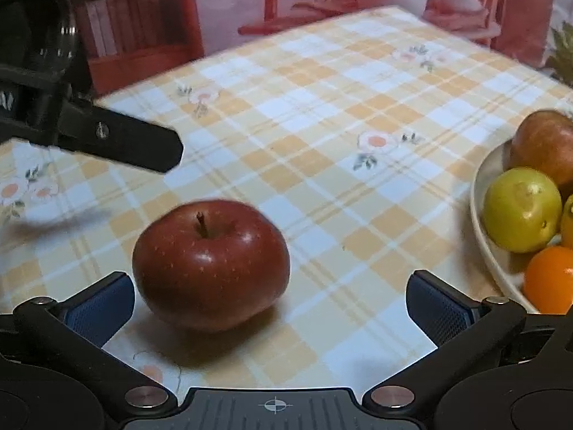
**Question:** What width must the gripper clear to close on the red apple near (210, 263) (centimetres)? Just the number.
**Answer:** 6.5

